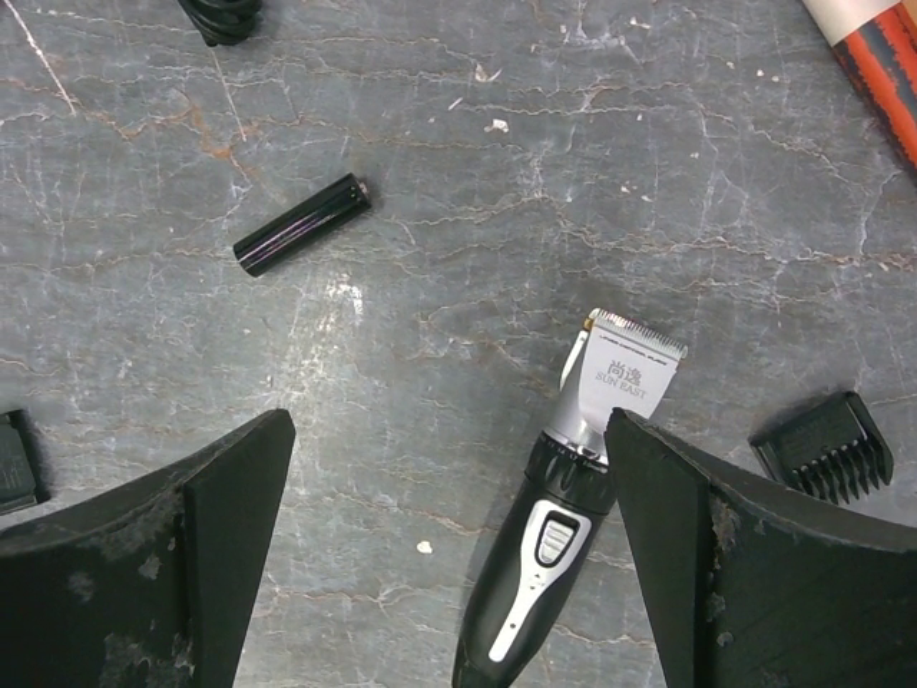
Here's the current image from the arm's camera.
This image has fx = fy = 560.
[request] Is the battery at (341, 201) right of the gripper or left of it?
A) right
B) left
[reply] B
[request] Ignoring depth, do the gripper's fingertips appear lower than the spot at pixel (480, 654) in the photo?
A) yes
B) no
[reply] B
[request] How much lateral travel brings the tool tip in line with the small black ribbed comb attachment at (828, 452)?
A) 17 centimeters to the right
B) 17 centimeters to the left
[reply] A
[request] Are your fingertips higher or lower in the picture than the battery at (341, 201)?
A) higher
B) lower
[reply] B
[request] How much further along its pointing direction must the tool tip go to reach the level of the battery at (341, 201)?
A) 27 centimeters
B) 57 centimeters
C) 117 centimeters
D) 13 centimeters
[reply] D
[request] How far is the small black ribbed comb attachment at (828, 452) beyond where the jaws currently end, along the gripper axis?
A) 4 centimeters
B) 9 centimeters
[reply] A
